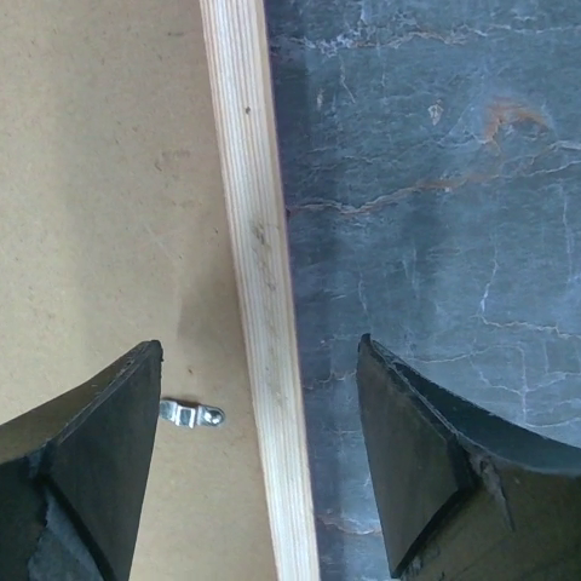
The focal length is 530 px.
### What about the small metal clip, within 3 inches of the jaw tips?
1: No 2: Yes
2

